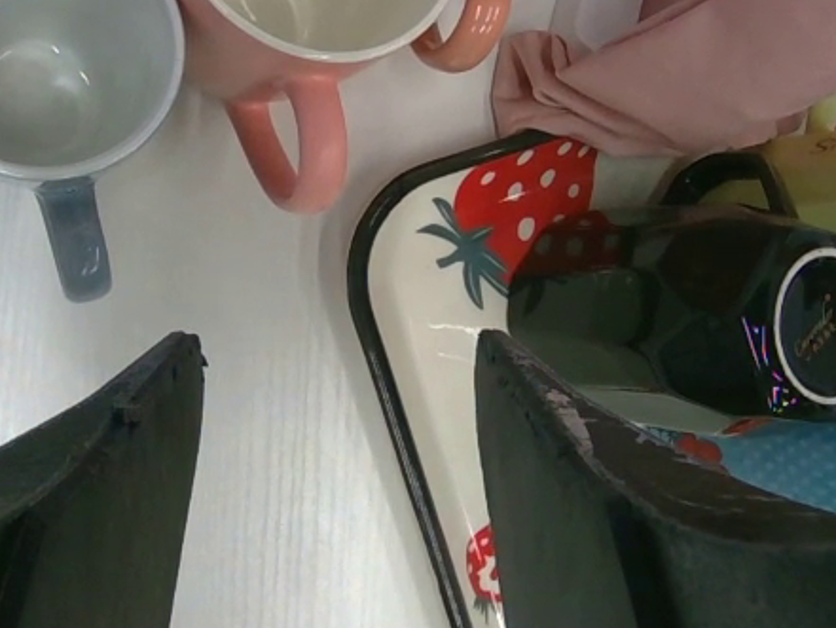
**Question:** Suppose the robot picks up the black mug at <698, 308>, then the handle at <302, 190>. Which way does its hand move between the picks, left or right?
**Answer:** left

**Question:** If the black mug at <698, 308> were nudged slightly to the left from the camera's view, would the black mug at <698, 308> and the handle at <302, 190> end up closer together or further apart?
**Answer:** closer together

